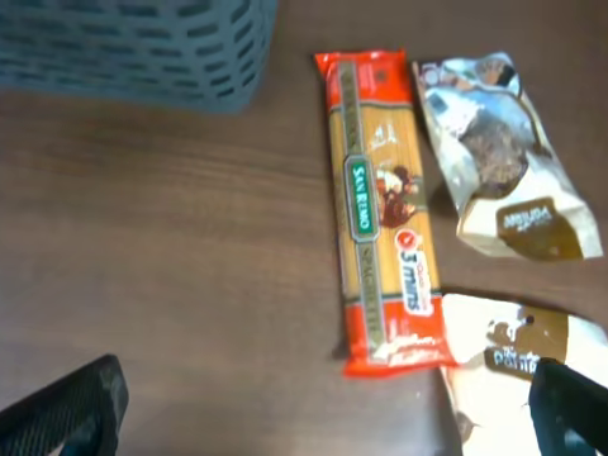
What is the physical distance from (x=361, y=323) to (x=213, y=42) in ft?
0.80

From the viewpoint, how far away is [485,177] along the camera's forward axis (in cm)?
36.6

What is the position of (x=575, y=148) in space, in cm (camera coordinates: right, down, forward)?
(28.2, -8.2, 40.6)

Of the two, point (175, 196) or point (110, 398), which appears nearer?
point (110, 398)

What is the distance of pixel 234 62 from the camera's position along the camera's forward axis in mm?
330

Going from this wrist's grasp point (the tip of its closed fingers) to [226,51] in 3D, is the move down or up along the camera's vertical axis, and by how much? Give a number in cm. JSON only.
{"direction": "up", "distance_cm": 16.6}

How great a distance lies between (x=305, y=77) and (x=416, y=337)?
280 mm

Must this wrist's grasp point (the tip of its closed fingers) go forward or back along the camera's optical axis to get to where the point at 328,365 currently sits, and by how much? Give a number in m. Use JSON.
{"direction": "forward", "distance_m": 0.271}

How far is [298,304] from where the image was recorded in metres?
0.38

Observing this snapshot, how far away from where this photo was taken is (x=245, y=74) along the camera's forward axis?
14.16 inches

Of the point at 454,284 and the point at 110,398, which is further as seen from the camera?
the point at 454,284

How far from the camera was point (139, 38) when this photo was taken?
28.5cm

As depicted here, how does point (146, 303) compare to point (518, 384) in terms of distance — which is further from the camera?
point (146, 303)

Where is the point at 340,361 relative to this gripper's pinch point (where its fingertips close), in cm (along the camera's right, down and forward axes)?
(2.7, 8.5, 27.1)

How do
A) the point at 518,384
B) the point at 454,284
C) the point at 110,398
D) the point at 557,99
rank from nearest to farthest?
1. the point at 110,398
2. the point at 518,384
3. the point at 454,284
4. the point at 557,99

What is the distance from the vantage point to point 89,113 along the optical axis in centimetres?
42.5

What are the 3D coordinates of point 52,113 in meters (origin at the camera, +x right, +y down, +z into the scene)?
(-0.252, -0.115, 0.426)

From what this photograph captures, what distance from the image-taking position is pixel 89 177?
410mm

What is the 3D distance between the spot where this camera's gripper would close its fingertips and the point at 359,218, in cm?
27.4

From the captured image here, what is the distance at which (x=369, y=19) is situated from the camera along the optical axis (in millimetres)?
445

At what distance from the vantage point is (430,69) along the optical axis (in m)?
0.40

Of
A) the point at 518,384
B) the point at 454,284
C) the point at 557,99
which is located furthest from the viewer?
the point at 557,99

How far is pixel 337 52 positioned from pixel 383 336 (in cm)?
29.5

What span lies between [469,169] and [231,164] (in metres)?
0.23

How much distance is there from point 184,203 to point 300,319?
157 millimetres

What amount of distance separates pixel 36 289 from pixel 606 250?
540mm

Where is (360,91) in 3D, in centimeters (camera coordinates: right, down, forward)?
(5.4, -12.9, 38.7)
